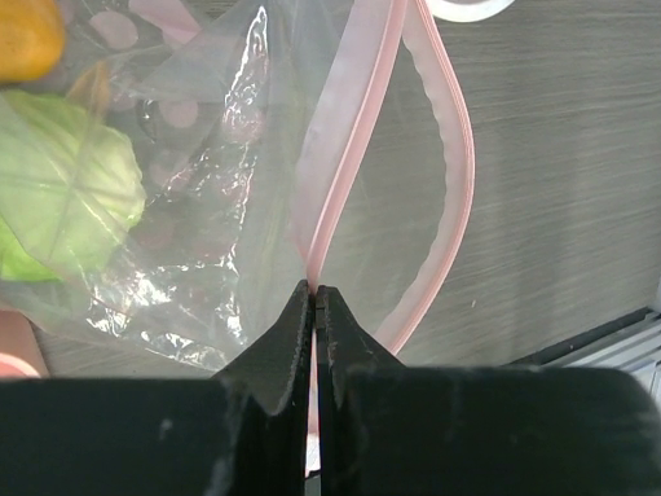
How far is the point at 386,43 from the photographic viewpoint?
0.458 ft

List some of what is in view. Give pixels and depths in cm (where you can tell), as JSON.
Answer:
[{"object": "green ball", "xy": [31, 200], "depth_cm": 24.7}, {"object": "crinkly clear zip-top bag", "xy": [212, 109]}]

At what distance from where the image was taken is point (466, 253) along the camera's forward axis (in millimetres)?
501

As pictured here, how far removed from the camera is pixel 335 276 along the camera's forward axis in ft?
1.425

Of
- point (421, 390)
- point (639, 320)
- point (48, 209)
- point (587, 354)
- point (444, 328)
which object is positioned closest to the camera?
point (421, 390)

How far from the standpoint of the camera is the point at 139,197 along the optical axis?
28.0 cm

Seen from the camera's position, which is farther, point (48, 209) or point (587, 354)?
point (587, 354)

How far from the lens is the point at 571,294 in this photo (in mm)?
612

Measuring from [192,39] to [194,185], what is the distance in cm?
9.3

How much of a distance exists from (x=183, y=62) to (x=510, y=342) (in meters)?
0.461

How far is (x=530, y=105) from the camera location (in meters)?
0.476

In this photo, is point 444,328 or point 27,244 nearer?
point 27,244

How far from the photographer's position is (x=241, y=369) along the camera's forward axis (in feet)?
0.284

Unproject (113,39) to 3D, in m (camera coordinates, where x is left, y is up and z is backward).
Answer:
(0.130, 0.124, -0.296)

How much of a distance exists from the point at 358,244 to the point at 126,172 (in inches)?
8.48

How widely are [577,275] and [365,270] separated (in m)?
0.310

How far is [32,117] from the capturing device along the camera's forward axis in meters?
0.242

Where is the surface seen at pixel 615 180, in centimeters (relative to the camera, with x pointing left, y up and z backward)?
(-32.8, 7.8, -57.9)
